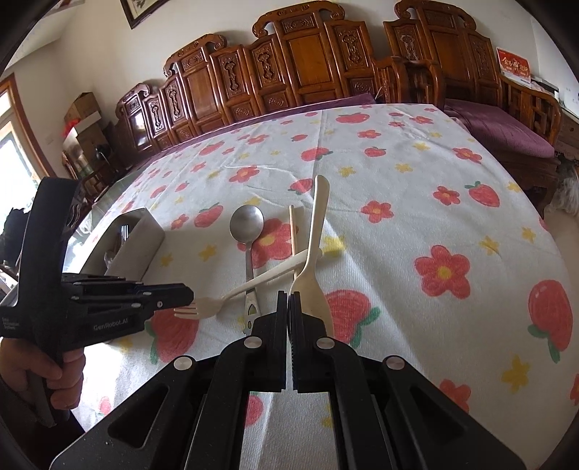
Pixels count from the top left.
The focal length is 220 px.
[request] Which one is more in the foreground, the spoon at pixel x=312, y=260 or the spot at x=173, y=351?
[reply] The spoon at pixel x=312, y=260
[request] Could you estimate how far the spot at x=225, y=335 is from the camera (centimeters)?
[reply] 17.6 centimeters
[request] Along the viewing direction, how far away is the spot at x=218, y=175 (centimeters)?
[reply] 40.2 centimeters
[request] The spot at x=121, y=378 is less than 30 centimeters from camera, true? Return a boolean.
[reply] True
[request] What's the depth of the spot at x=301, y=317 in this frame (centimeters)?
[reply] 9.9 centimeters
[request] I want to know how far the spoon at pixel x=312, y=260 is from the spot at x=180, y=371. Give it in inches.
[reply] 4.3 inches
